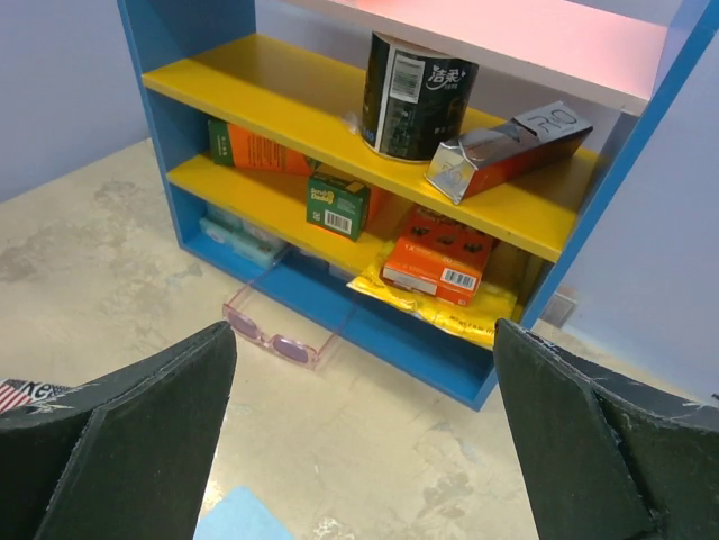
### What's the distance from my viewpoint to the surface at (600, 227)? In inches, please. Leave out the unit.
23.0

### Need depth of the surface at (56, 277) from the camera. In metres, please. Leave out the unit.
0.628

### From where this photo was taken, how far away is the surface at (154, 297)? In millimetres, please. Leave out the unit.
625

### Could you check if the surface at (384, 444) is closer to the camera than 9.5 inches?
no

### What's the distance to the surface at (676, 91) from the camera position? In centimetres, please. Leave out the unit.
26.3

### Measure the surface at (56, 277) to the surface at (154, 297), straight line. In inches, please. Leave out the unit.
5.8

